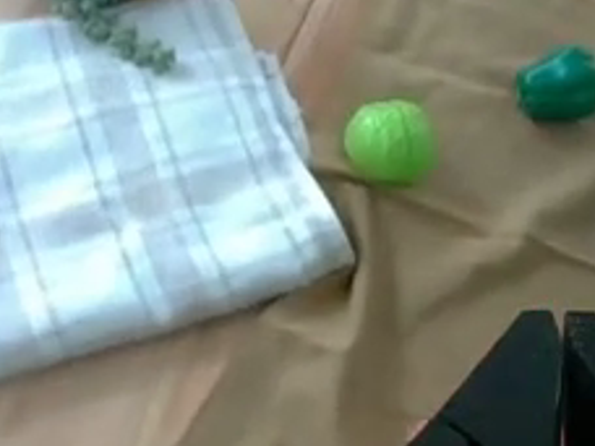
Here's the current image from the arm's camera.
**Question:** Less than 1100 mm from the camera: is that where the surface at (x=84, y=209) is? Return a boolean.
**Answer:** True

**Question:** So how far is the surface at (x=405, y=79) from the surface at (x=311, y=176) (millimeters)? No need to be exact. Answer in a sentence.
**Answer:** The surface at (x=405, y=79) and the surface at (x=311, y=176) are 103 mm apart.

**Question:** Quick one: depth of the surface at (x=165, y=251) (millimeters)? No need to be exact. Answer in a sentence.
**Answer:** Looking through the camera, the surface at (x=165, y=251) is about 442 mm away.

